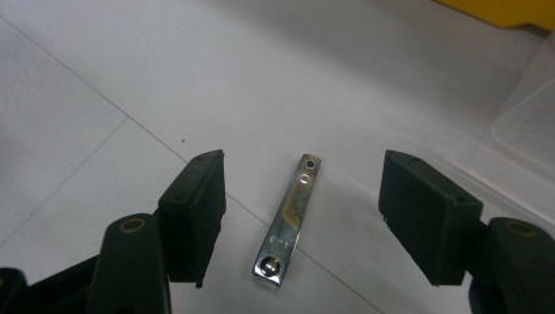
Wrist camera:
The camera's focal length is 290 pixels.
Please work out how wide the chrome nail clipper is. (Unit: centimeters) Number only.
1.1

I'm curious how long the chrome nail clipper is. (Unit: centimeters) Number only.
5.5

